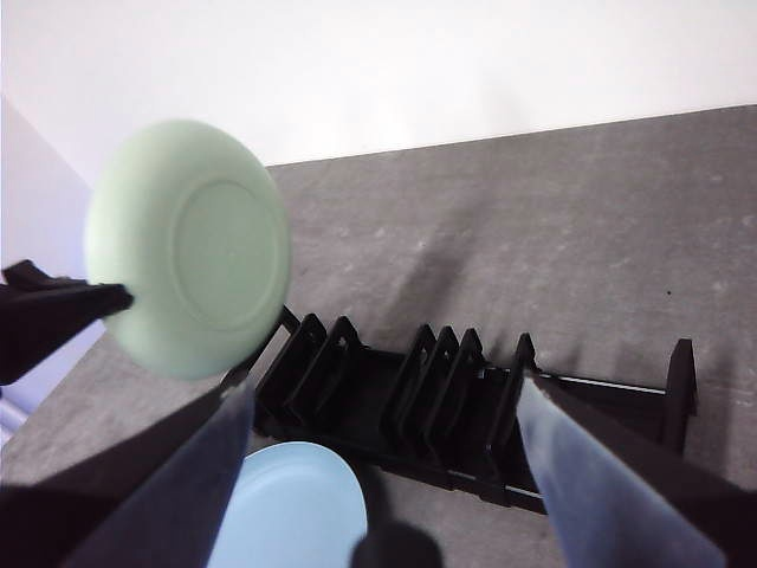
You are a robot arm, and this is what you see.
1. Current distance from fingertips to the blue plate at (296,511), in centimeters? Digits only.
40.8
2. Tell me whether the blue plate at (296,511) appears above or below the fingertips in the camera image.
below
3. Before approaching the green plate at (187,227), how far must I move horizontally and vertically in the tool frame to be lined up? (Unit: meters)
left: 0.137, then down: 0.026
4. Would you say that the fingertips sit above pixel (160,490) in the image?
yes
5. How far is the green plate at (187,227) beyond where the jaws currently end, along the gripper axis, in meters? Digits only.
0.242
